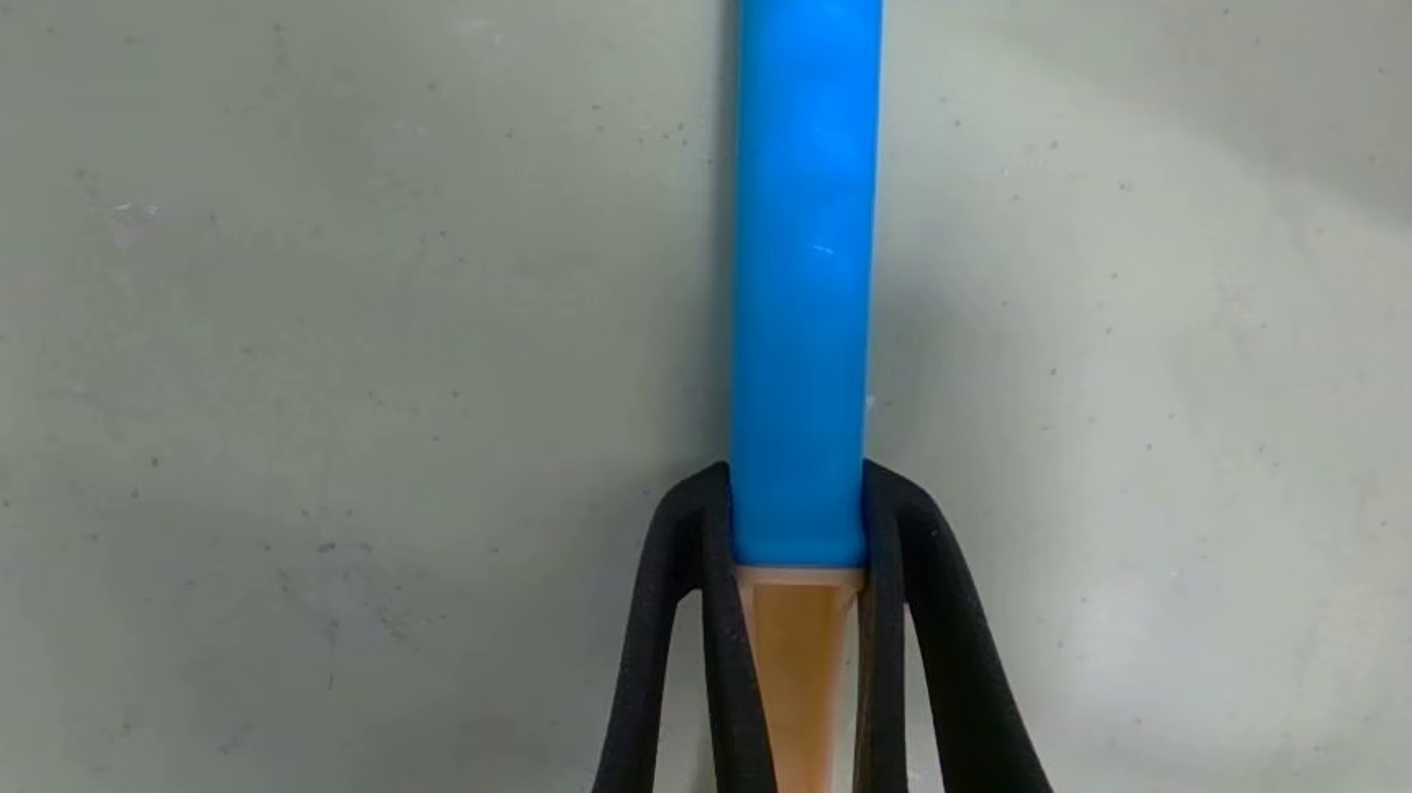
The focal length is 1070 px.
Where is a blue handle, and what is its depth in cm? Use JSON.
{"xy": [787, 215], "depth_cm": 10.1}
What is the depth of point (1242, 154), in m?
0.11
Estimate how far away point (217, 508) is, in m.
0.11
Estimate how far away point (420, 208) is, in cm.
10.1
